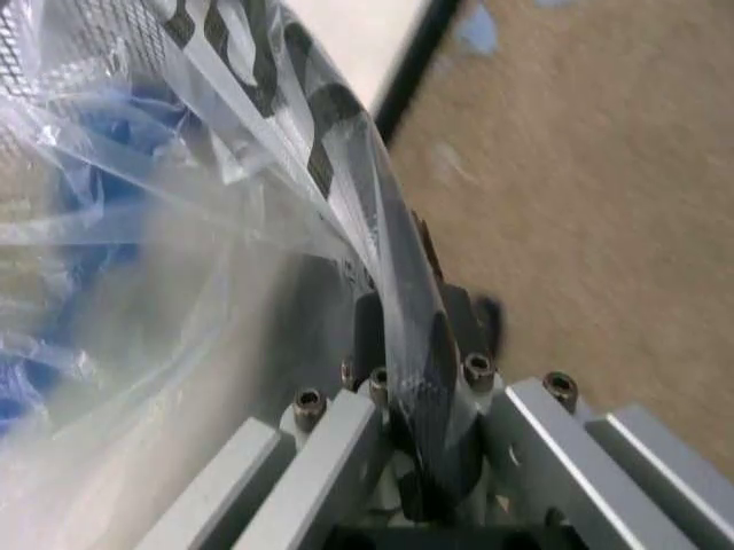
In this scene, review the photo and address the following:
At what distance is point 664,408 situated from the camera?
0.313 metres

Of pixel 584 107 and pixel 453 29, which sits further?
pixel 453 29

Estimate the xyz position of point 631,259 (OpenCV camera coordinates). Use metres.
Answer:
(0.245, -0.011, 0.338)

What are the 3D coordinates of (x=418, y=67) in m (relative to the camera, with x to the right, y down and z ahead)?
(0.068, -0.197, 0.468)

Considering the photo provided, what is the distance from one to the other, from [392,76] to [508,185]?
171 mm

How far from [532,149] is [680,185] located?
0.129 metres

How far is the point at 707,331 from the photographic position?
30.2cm

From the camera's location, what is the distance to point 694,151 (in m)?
0.318

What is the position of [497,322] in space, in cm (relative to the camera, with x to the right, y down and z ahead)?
(14.5, 3.8, 40.5)

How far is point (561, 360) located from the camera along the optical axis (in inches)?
14.34

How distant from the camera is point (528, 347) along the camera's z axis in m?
0.384

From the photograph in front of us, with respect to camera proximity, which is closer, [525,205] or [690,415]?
[690,415]

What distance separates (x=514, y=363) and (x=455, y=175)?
0.578 ft

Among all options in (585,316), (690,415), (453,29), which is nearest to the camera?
(690,415)

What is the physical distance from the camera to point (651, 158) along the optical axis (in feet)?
1.100

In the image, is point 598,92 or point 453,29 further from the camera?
point 453,29

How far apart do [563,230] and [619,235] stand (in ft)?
0.156

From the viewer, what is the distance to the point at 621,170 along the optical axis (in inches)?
13.72

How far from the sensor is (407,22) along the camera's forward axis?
43.6 cm

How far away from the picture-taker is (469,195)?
43.5 centimetres

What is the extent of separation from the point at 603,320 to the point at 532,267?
7.4 cm

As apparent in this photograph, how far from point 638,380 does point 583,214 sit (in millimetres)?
124

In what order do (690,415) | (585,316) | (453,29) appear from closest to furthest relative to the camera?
1. (690,415)
2. (585,316)
3. (453,29)
